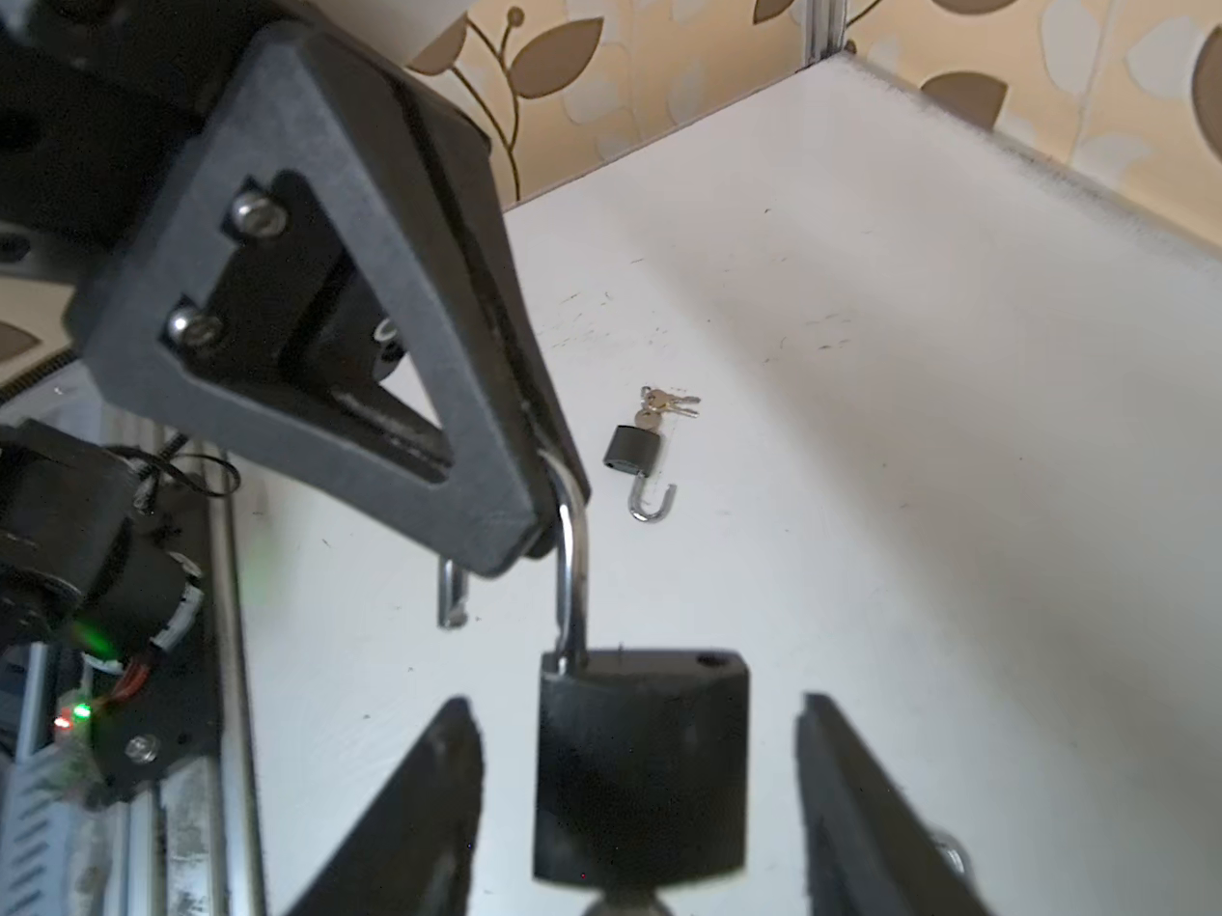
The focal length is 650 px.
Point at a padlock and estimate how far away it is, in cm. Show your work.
Location: (640, 770)
Endpoints: (541, 671), (749, 677)
Apparent size = √((749 − 541)² + (677 − 671)²) = 208 px
True size ≈ 2.8 cm
Distance from the camera = focal length × true size ÷ apparent size = 650 × 2.8 ÷ 208 = 8.7 cm
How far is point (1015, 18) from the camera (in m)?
0.574
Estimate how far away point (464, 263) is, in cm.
11.4
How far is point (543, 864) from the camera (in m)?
0.085
